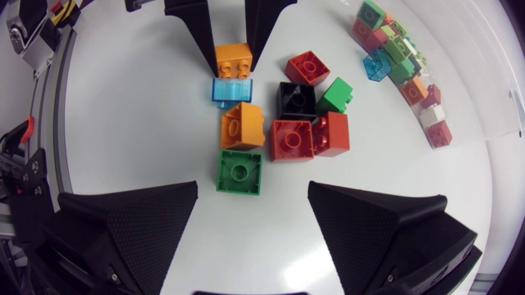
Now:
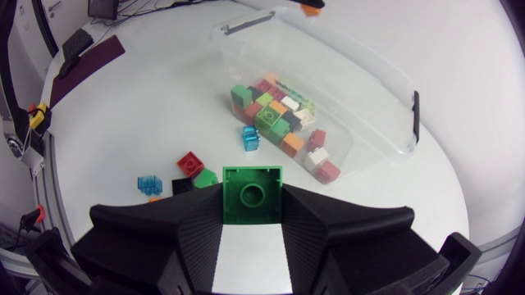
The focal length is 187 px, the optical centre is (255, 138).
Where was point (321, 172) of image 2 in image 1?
[438, 131]
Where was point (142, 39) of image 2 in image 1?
out of view
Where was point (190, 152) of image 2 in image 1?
[310, 52]
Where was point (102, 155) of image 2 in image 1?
[148, 41]
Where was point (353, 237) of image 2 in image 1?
on the gripper
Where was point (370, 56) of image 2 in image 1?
[481, 40]
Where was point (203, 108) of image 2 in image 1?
[313, 16]
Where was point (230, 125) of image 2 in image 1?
[348, 44]
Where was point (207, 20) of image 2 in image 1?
out of view
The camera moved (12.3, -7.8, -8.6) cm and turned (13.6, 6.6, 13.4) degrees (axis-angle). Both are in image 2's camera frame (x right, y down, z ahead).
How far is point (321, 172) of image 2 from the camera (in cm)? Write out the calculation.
In image 1: (438, 131)
Lens distortion: too large to triangulate
Estimated depth ≈ 28.1 cm
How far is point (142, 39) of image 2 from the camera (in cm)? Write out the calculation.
In image 1: out of view, so can't triangulate
Estimated depth ≈ 50.6 cm
